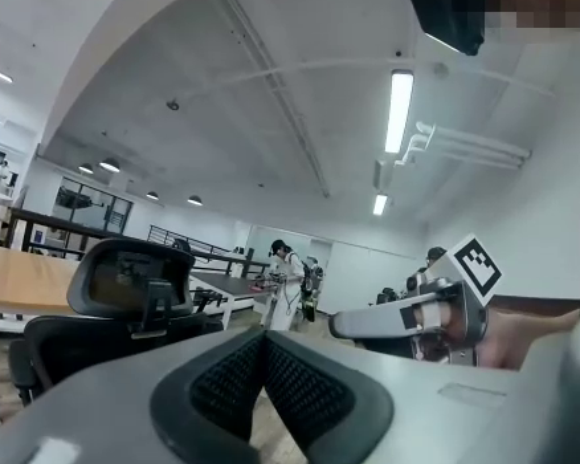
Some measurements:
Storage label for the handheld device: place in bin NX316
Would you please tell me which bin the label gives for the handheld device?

Bin NX316

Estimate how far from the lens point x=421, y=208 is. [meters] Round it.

Maybe 4.6 m.

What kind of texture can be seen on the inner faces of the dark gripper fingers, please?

A dark, bumpy grid-like texture

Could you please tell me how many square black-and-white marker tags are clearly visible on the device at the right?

One

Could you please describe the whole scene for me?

This is a wide-angle view of a bright indoor workspace with white walls, a white ceiling and long ceiling lights. A black mesh-backed chair stands on the left near a wooden surface, and people are standing in the background. Dark gripper fingers are in the foreground, and a hand on the right holds a device with a square marker on it.

